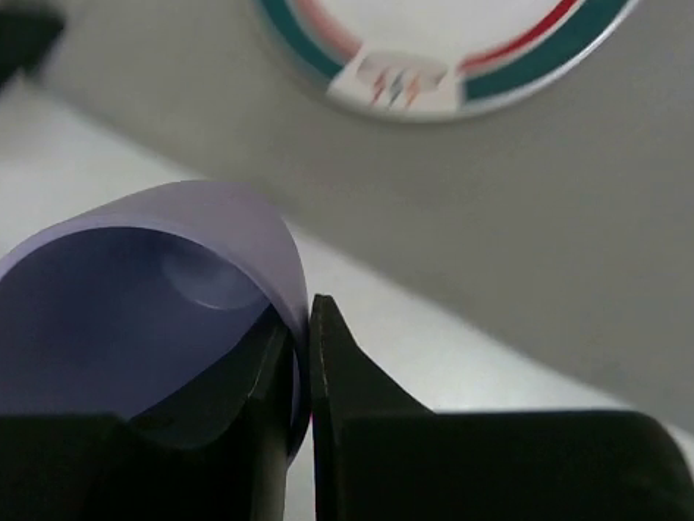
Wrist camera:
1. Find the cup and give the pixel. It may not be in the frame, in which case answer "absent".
<131, 303>
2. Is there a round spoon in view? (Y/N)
N.
